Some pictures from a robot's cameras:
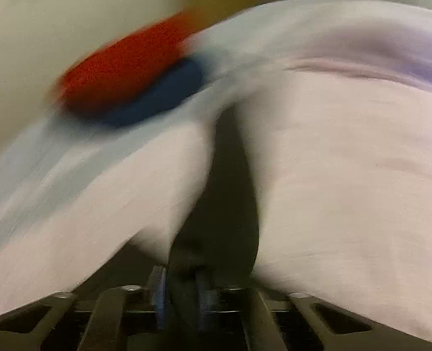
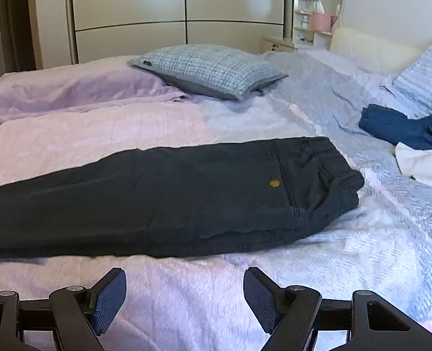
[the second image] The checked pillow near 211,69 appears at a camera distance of 861 mm.
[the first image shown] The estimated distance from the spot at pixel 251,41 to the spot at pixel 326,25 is 162 mm.
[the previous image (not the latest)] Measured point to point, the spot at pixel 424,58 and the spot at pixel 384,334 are 527 mm apart.
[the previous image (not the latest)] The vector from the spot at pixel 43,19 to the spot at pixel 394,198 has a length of 1382 mm.
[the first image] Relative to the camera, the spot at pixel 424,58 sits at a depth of 412 mm.
